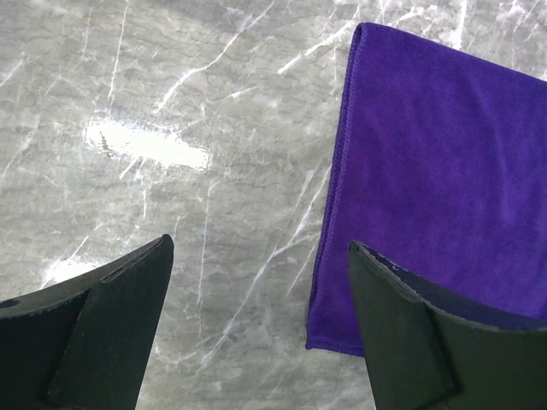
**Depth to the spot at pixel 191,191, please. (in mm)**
The camera is 262 millimeters from the spot at pixel 191,191.

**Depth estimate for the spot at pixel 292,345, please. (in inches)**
It's roughly 11.2 inches from the lens.

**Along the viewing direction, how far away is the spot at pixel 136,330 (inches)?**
The camera is 4.4 inches from the spot at pixel 136,330.

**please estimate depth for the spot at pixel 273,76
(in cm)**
Approximately 27.4 centimeters.

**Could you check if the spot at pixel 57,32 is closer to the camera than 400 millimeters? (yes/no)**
yes

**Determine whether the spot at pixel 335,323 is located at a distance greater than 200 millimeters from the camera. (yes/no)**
yes

